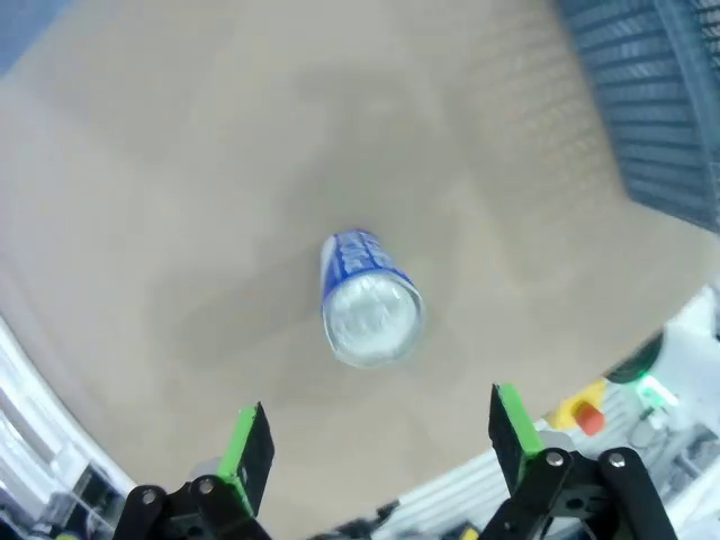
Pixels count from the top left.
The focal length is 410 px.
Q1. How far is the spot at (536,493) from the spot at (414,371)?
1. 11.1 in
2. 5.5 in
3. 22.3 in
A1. 1.

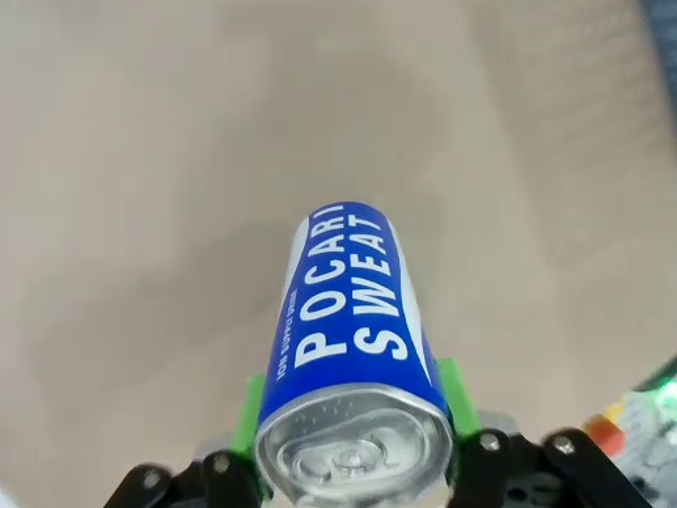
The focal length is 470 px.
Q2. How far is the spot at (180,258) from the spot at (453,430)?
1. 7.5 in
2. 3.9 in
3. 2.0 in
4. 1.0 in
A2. 1.

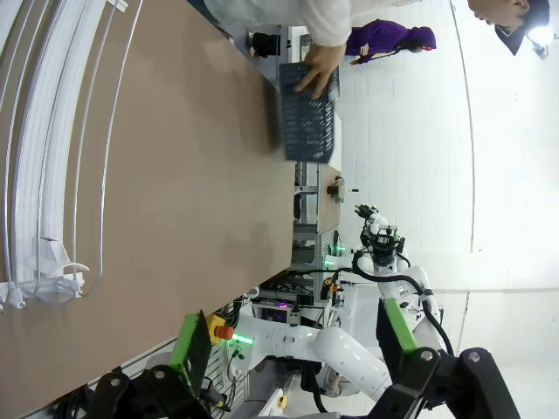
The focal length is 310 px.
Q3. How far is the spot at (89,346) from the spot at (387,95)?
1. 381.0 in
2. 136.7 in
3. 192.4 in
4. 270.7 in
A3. 3.

